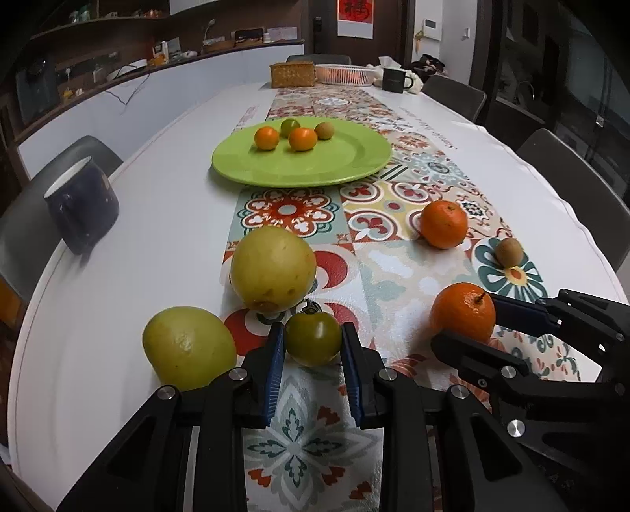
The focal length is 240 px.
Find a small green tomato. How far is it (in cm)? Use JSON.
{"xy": [313, 344], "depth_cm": 10.8}
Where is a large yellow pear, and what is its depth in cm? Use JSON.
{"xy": [273, 269], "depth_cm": 11.7}
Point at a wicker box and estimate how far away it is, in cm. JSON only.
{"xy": [292, 75], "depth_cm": 64.7}
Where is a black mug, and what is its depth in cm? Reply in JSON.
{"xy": [395, 80], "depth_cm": 63.7}
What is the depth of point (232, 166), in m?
0.241
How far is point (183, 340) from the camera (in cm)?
8.8
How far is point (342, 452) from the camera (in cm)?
9.5
